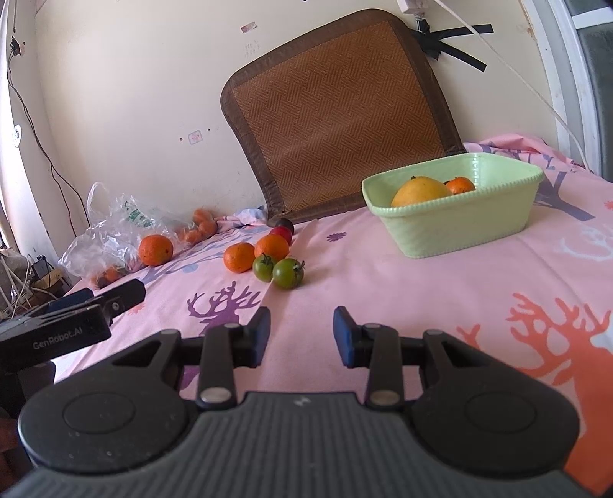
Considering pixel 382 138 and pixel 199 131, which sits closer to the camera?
pixel 382 138

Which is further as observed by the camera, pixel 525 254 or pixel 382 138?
pixel 382 138

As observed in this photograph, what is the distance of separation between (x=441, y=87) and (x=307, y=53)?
24.4 cm

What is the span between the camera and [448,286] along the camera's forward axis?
0.604ft

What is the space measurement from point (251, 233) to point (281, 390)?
37.0 cm

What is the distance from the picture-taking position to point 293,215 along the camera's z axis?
484 mm

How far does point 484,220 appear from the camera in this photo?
19.7 cm

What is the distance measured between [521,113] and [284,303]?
1.779 feet

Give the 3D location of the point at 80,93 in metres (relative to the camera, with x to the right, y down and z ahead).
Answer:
(-0.649, -0.451, 0.558)

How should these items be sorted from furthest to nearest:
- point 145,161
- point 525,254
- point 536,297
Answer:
1. point 145,161
2. point 525,254
3. point 536,297

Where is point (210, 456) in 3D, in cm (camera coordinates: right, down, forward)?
(-1.6, 3.7, 3.8)

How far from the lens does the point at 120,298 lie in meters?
0.179

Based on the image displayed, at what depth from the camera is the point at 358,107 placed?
0.444 metres

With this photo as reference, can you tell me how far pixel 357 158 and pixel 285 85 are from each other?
187mm

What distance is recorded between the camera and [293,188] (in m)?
0.542

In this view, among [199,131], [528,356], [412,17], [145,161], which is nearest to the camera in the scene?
[528,356]

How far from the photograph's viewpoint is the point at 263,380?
6.52 inches

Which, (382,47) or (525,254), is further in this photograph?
(382,47)

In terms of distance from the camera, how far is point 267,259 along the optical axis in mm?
279

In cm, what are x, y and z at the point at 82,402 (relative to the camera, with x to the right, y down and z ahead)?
(-4.9, 3.5, 4.3)

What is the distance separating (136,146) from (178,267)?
38.4 centimetres

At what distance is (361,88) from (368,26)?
12.0cm

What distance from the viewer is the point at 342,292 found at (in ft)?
0.743
